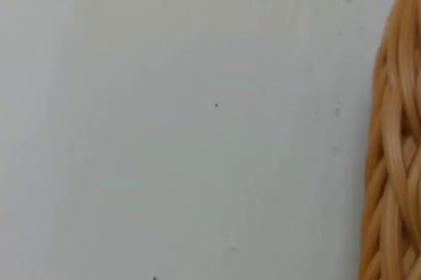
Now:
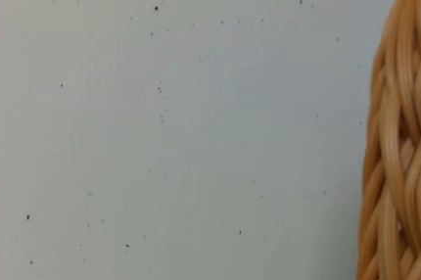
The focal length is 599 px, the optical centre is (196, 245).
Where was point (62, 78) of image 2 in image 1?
[213, 92]
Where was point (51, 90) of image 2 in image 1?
[198, 108]
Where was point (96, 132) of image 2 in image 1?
[248, 167]
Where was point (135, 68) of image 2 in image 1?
[307, 79]
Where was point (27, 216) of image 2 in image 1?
[151, 277]
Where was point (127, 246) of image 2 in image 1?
out of view
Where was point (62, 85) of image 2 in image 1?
[212, 102]
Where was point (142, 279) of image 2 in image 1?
out of view
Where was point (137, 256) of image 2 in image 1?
out of view
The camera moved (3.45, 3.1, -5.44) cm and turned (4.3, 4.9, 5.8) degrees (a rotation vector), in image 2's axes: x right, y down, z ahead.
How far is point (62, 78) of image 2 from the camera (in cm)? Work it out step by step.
Same point in image 1: (213, 92)
Lens distortion: small
With the camera's turn undone = (213, 92) rotated by (-4.3, -4.9, -5.8) degrees = (149, 140)
Parallax in x = 149 - 62 = 87 px
Pixels from centre = 149 - 196 = -47 px
Depth = (focal length * move right - pixels from centre * move ahead) / parallax = (599 * 3.45 - (-47) * (-5.44)) / 87 = (2066.55 - 255.68) / 87 = 1810.87 / 87 = 20.8 cm
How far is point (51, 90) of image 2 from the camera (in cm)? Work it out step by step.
Same point in image 1: (198, 108)
Lens distortion: small
With the camera's turn undone = (198, 108) rotated by (-4.3, -4.9, -5.8) degrees = (136, 157)
Parallax in x = 136 - 51 = 85 px
Pixels from centre = 136 - 196 = -60 px
Depth = (focal length * move right - pixels from centre * move ahead) / parallax = (599 * 3.45 - (-60) * (-5.44)) / 85 = (2066.55 - 326.4) / 85 = 1740.15 / 85 = 20.5 cm
